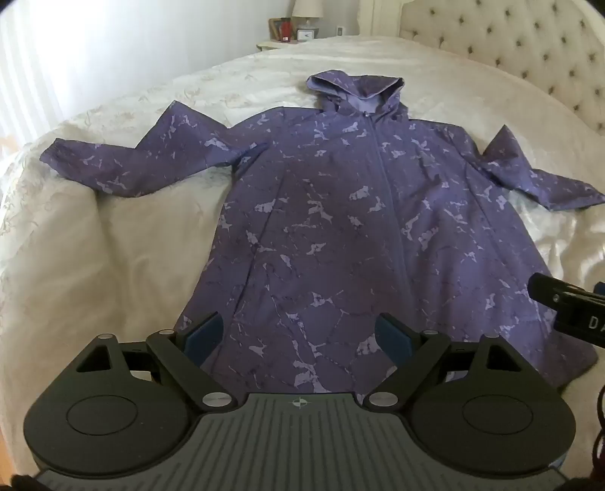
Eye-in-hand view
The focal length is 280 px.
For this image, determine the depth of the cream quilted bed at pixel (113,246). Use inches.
Approx. 11.7in
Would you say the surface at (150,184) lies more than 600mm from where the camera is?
No
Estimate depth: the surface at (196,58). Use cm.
Approx. 118.9cm
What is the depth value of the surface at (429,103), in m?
Approx. 0.609m
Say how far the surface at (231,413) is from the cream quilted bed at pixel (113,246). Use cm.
Approx. 32.5cm
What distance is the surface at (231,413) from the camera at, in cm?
Approx. 5.6cm
